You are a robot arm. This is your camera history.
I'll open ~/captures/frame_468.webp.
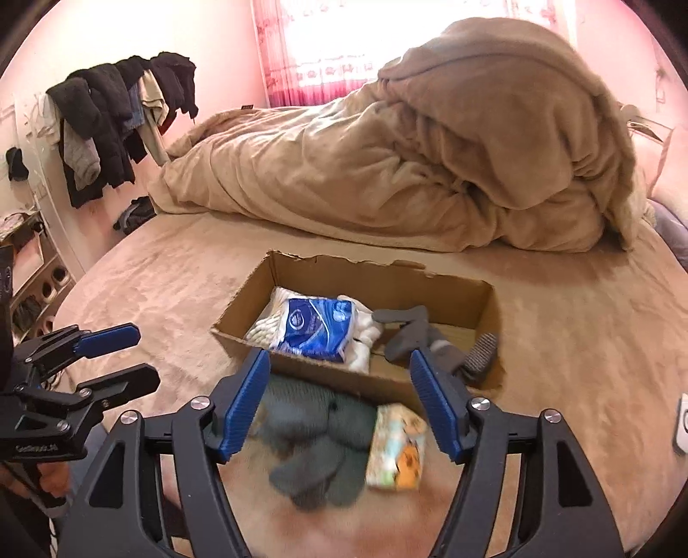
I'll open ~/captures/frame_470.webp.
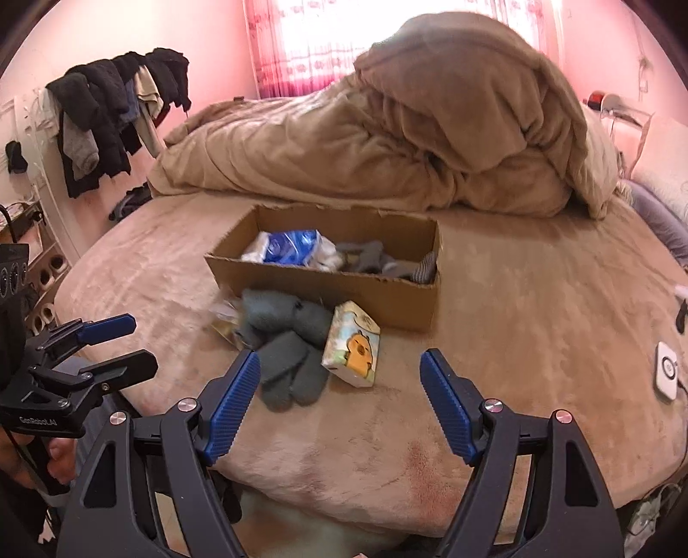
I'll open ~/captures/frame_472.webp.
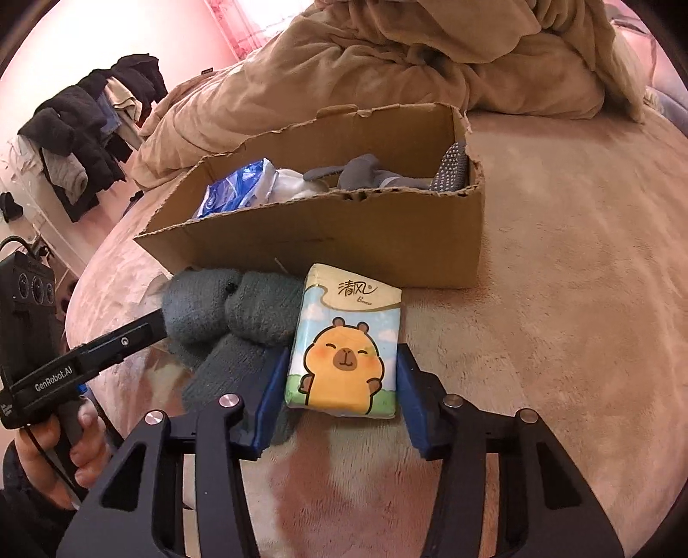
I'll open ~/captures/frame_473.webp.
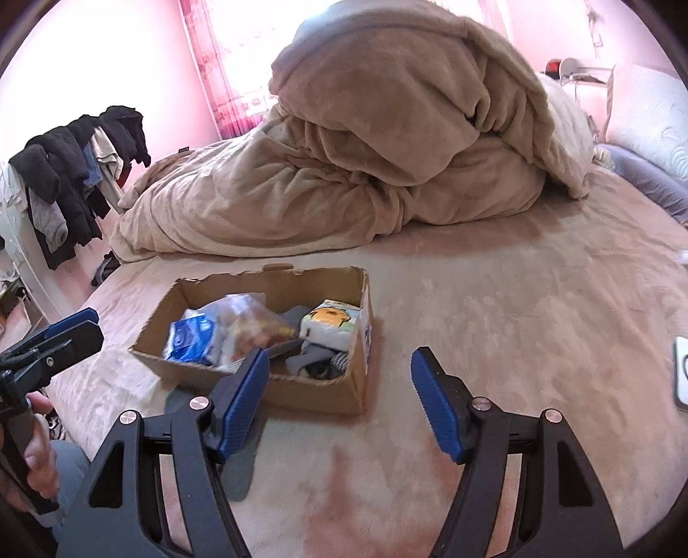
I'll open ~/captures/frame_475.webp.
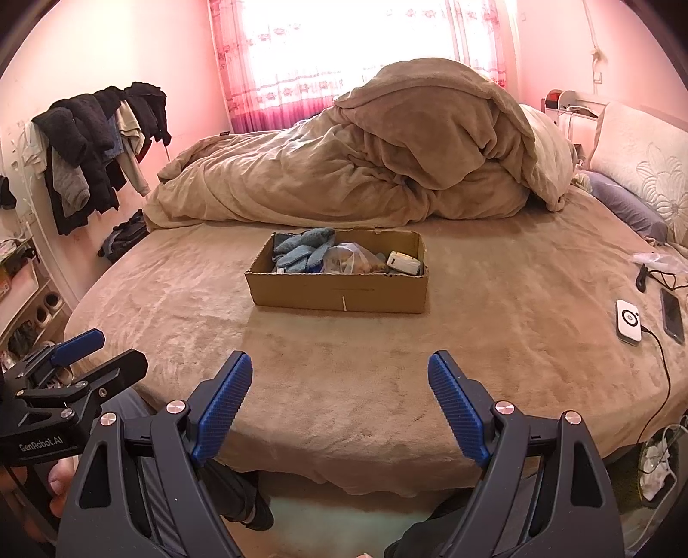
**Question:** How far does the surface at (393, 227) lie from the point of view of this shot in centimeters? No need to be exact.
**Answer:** 57 centimeters

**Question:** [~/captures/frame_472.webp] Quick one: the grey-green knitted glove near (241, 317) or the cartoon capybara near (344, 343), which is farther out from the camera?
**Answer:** The grey-green knitted glove

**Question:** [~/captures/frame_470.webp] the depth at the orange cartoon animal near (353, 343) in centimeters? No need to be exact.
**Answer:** 21 centimeters

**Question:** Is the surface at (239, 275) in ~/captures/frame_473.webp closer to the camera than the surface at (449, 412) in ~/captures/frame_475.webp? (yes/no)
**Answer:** No

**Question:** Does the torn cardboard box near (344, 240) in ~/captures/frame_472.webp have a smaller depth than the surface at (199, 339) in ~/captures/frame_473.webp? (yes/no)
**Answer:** Yes

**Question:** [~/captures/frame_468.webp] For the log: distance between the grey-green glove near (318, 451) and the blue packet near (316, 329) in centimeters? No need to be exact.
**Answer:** 10 centimeters

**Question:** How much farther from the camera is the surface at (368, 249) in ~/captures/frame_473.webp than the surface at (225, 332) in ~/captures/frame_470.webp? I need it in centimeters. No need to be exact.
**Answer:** 15 centimeters

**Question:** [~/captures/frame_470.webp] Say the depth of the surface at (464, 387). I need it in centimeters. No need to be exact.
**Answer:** 8 centimeters

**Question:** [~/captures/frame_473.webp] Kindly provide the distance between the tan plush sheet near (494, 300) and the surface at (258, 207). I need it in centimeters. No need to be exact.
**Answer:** 37 centimeters

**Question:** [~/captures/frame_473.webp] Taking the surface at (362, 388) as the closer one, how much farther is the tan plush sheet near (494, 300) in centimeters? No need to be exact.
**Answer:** 6 centimeters

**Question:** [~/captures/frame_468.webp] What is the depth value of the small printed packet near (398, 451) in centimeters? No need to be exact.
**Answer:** 15 centimeters

